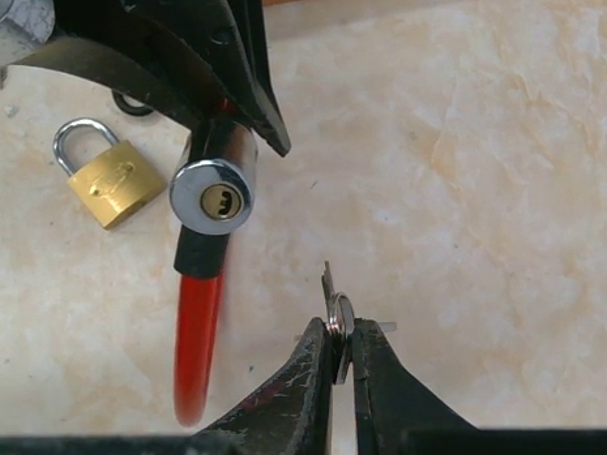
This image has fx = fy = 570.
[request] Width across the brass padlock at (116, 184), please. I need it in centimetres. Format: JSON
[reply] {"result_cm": 4.6}
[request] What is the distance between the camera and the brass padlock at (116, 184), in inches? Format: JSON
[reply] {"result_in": 14.2}
